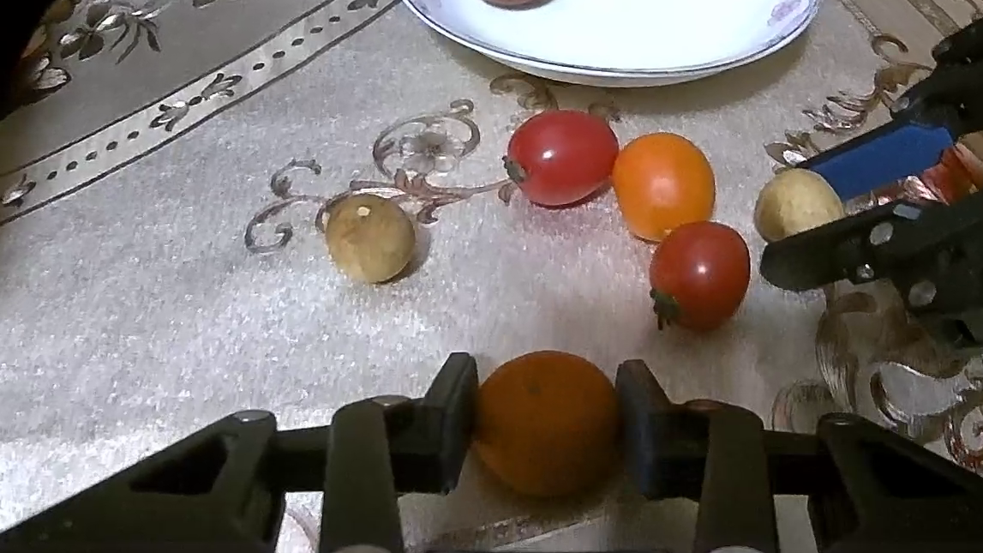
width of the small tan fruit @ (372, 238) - 2.6 cm
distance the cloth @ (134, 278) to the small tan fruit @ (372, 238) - 9.1 cm
